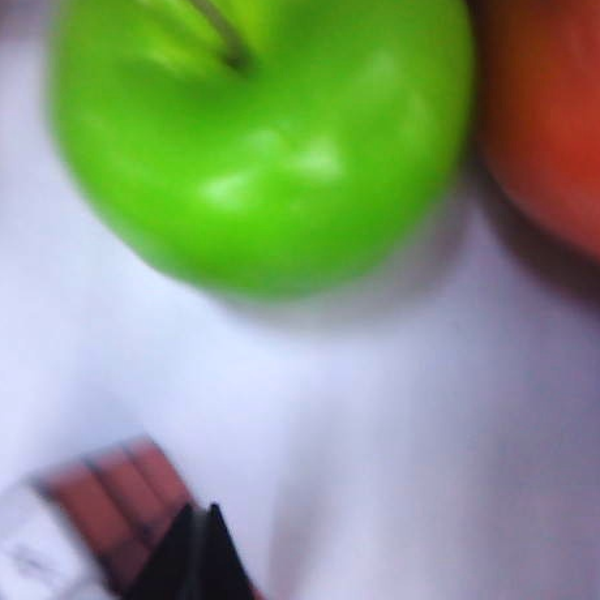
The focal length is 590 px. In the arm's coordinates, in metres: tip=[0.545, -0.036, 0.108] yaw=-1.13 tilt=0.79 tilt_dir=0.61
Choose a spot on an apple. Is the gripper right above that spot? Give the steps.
Apple: at (261, 127)
Spot straight below the gripper: (261, 482)
Offset right in the picture ≈ 0.011 m
Offset up in the picture ≈ 0.060 m
Picture right, in the arm's axes = (cos(yaw), sin(yaw)) = (cos(-1.13), sin(-1.13)) = (0.427, -0.904)
Picture up, in the arm's axes = (-sin(yaw), cos(yaw)) = (0.904, 0.427)
Move = offset right * picture right + offset up * picture up = 0.011 * (0.427, -0.904) + 0.060 * (0.904, 0.427) = (0.059, 0.016) m
New position = tip + move = (0.545, -0.036) + (0.059, 0.016) = (0.604, -0.020) m
Distance to move = sqrt(0.059^2 + 0.016^2) = 0.061 m
Lined up (within 0.02 m)? 0.061 >= 0.02, so no
